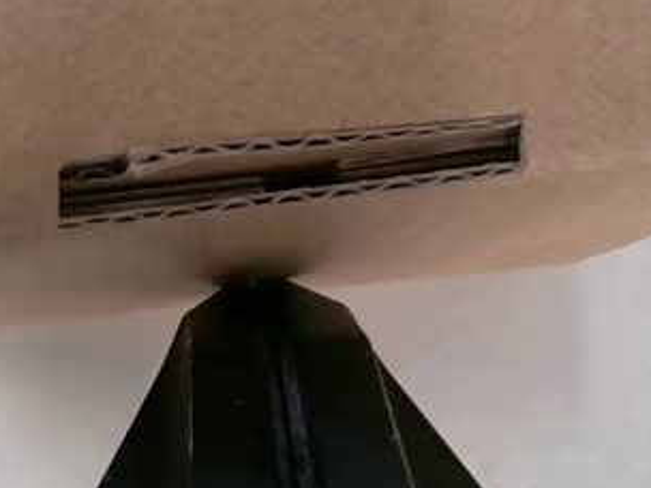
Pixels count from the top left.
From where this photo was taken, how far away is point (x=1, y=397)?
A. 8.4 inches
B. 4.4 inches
B
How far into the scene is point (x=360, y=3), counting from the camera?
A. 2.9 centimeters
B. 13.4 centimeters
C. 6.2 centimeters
C
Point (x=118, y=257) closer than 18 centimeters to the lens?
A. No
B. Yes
B
